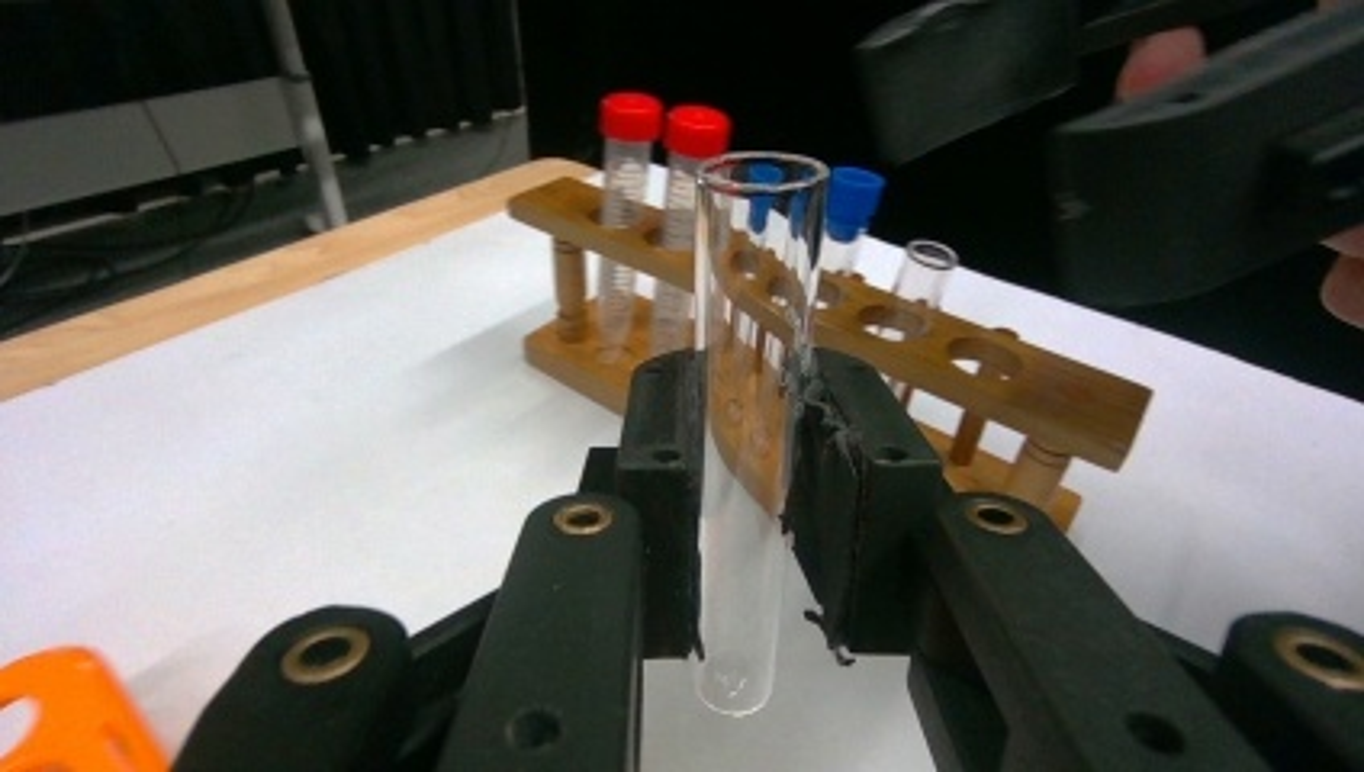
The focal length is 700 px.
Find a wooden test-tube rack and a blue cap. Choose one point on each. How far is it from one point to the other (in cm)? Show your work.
Wooden test-tube rack: pixel (1024, 390), depth: about 20.0 cm
Blue cap: pixel (854, 184), depth: about 21.6 cm
Gap in the image plane: about 7.8 cm
Depth gap = 21.6 - 20.0 = 1.6 cm
Straight-line distance = sqrt(gap in the image plane^2 + depth gap^2) = sqrt(7.8^2 + 1.6^2) = 8.0 cm
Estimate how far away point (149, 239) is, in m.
1.688
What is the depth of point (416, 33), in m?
2.076
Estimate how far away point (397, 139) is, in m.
2.179
